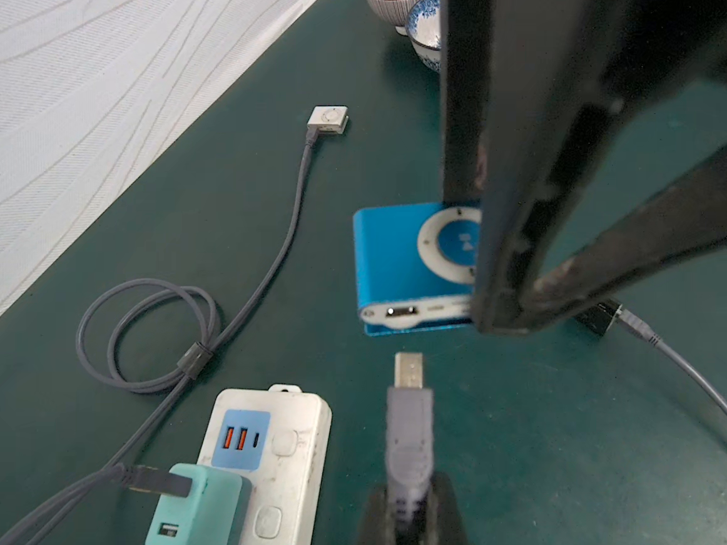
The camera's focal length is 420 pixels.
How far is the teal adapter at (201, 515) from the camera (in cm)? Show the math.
Physical size ≈ 4.6 cm
Edges: (157, 505), (241, 525)
Size in the image = √((241 - 157)² + (525 - 505)²) = 86 px
Distance from the camera = focal length × physical size / size in the image = 420 × 4.6 / 86 = 22.5 cm
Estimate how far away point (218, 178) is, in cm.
46.3
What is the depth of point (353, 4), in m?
0.607
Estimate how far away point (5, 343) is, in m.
0.399
